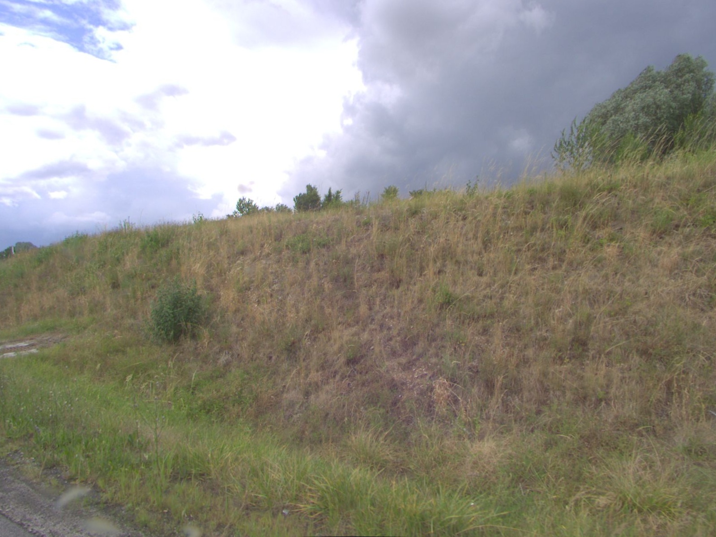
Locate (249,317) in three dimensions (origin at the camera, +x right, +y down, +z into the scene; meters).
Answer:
(-2.10, 0.91, 8.45)

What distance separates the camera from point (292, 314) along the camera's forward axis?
7922mm

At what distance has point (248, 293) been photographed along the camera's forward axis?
9482mm

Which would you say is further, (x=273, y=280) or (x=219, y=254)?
(x=219, y=254)

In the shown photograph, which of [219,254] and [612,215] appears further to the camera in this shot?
[219,254]

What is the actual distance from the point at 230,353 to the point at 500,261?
191 inches

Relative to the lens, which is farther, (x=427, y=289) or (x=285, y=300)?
(x=285, y=300)

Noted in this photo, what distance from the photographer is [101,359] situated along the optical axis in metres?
7.98

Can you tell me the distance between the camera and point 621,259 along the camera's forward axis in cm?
655

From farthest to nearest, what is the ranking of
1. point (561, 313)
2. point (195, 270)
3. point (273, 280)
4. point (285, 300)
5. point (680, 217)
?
point (195, 270) → point (273, 280) → point (285, 300) → point (680, 217) → point (561, 313)

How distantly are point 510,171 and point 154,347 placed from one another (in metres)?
7.80

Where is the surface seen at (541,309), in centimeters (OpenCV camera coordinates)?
(254, 55, 611)

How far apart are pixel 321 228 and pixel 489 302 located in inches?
211

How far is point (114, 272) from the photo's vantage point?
492 inches

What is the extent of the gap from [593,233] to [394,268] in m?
3.30

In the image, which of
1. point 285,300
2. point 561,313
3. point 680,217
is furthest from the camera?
point 285,300

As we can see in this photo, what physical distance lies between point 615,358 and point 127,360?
24.5 ft

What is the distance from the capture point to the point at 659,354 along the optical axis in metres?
4.90

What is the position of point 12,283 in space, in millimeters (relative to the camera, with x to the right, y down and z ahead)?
(-14749, 604, 18528)

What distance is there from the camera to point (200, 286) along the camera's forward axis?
33.5ft

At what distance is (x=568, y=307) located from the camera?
606cm

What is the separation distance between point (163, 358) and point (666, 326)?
7.76 meters

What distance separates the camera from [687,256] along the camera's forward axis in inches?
243
